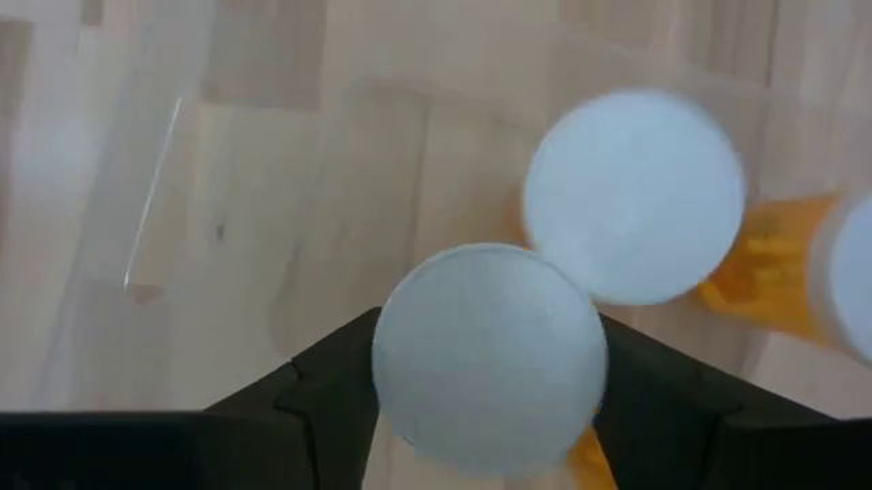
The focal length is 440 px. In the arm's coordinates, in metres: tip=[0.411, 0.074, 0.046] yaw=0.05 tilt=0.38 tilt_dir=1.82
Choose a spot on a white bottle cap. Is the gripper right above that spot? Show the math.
White bottle cap: pixel (839, 278)
Going straight down, the gripper lands at: (479, 322)
Offset right in the image ≈ 0.075 m
Offset up in the image ≈ 0.012 m
Image right, in the arm's axes = (cos(yaw), sin(yaw)) = (cos(0.05), sin(0.05)) = (0.999, 0.050)
Image up, in the arm's axes = (-sin(yaw), cos(yaw)) = (-0.050, 0.999)
Move = offset right · image right + offset up · image up = 0.075 · (0.999, 0.050) + 0.012 · (-0.050, 0.999) = (0.074, 0.016) m
New position = tip + move = (0.411, 0.074) + (0.074, 0.016) = (0.485, 0.090) m
Distance to move = √(0.074² + 0.016²) = 0.076 m
Lined up (within 0.02 m)? 0.076 ≥ 0.02, so no
